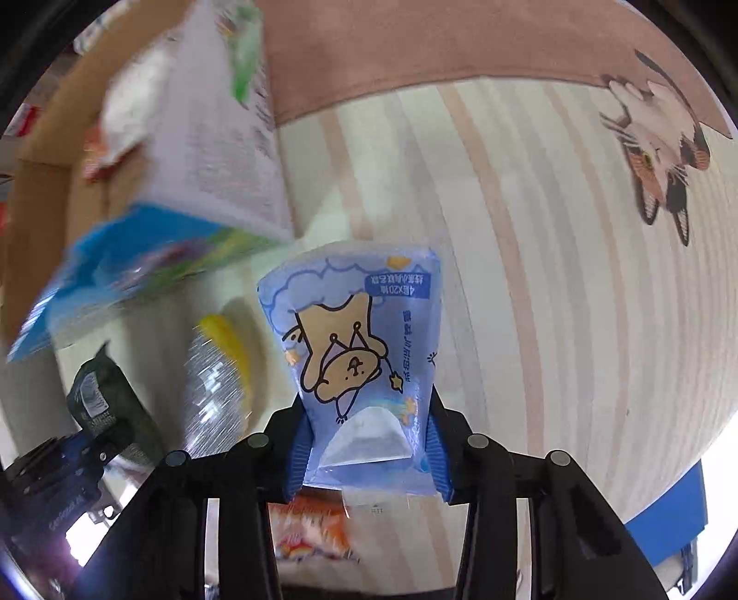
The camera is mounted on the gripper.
In this image, which is closer: the spot at (473,365) or the light blue tissue pack at pixel (360,341)? That's the light blue tissue pack at pixel (360,341).
Please report the distance between the lens and the spot at (293,104). 6.2 inches or so.
What is the distance between the camera and the spot at (372,225)? 6.4 inches or so.
